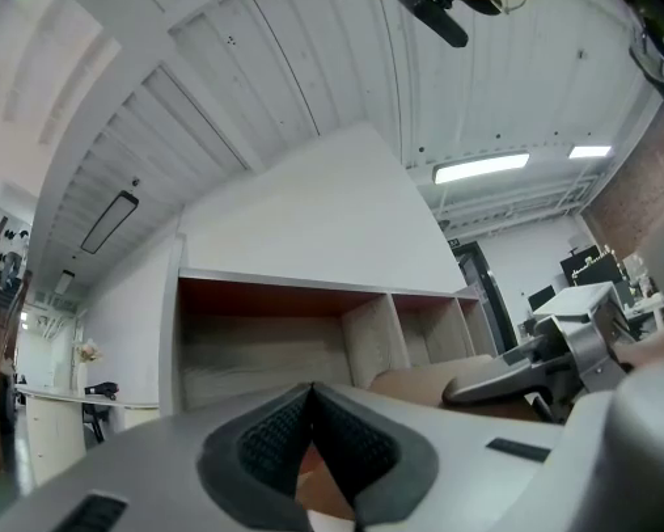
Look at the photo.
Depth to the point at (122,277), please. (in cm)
Roughly 169.5 cm.
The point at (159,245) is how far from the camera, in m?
Roughly 1.623 m.
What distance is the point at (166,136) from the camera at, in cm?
Roughly 112.9 cm.
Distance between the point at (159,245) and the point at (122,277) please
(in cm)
Roughly 89.7 cm.
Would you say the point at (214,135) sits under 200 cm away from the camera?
Yep.
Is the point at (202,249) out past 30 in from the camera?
Yep.
